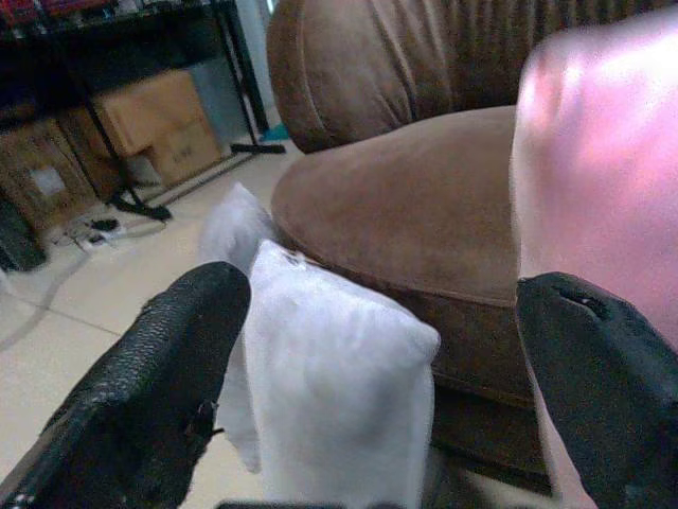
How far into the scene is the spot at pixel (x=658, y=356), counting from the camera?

I'd say 64 mm.

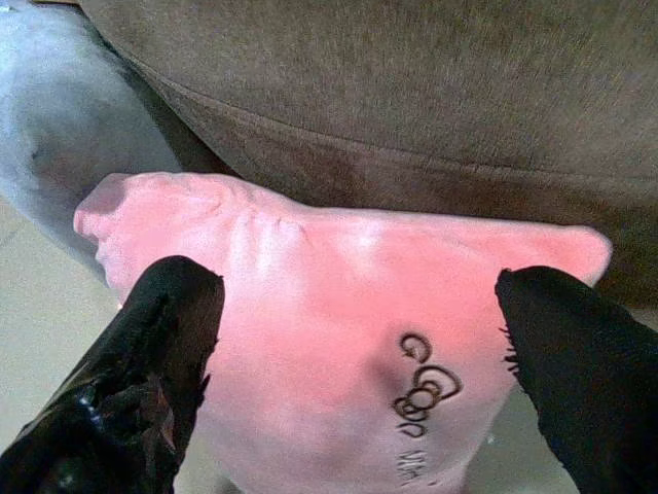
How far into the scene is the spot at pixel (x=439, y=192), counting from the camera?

I'd say 209 mm.

